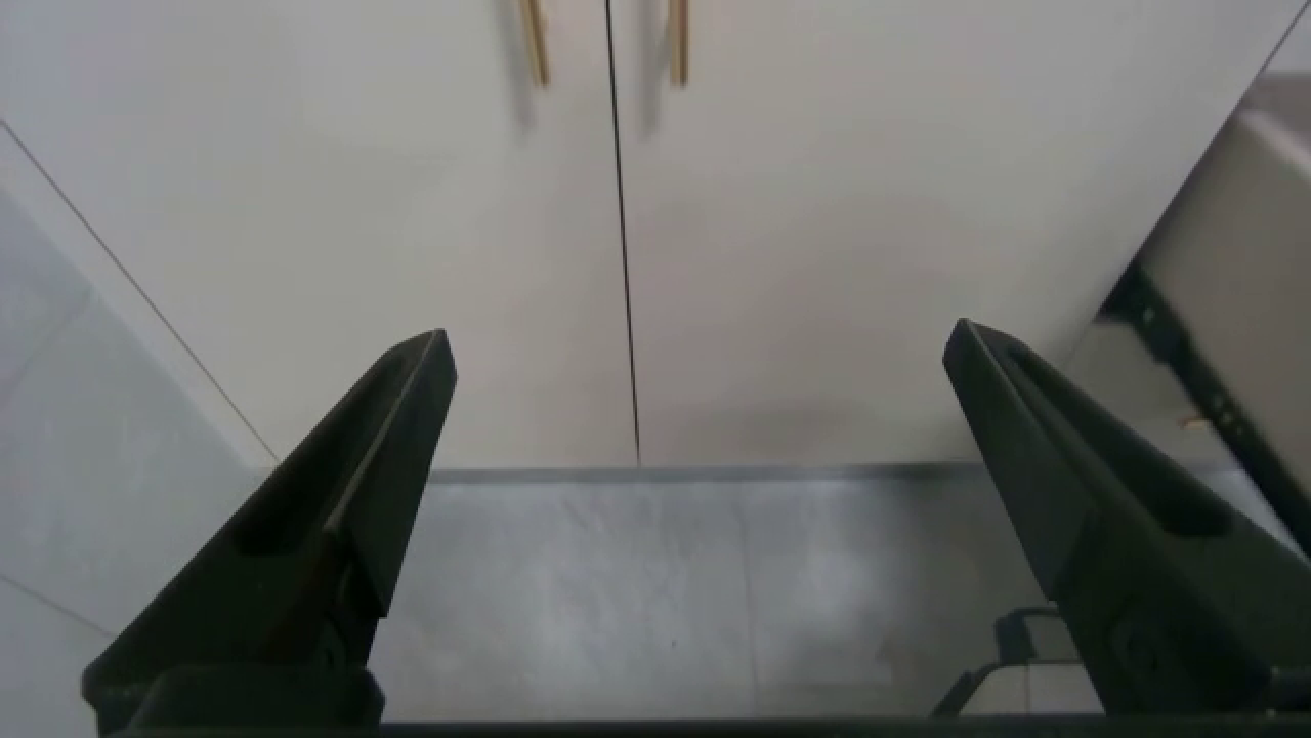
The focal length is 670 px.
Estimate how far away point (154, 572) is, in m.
0.587
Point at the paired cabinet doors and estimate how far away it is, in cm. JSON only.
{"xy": [613, 226], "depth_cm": 47.2}
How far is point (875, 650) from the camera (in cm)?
69.0
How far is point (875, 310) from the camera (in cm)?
53.9
